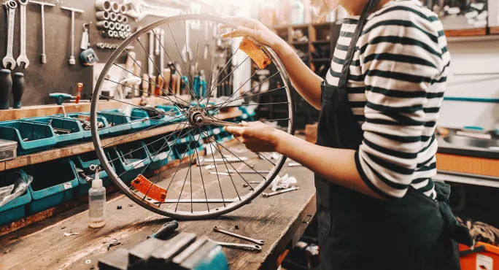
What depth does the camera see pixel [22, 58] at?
146.6 centimetres
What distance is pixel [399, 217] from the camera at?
88.7 centimetres
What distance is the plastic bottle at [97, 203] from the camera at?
119.4 centimetres
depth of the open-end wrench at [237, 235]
112.3 centimetres
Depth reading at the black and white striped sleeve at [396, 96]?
76.9 centimetres
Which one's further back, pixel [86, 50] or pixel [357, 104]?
pixel [86, 50]
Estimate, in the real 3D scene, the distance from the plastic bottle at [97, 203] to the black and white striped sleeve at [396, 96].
83.2 centimetres
